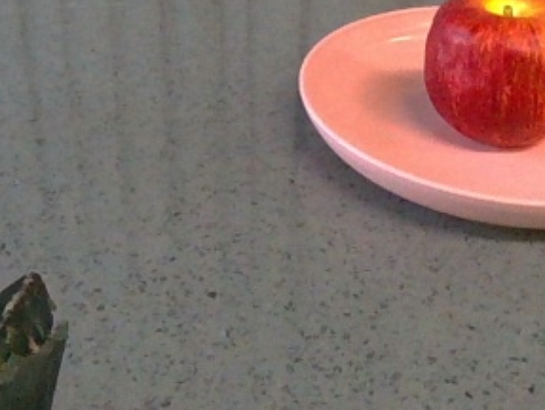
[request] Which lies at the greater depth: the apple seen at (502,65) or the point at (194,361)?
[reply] apple seen at (502,65)
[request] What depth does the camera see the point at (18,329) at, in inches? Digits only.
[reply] 3.5
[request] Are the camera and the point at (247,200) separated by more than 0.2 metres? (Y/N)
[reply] Y
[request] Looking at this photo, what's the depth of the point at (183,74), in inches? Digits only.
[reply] 16.7
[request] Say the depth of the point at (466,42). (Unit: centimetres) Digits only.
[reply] 31.2
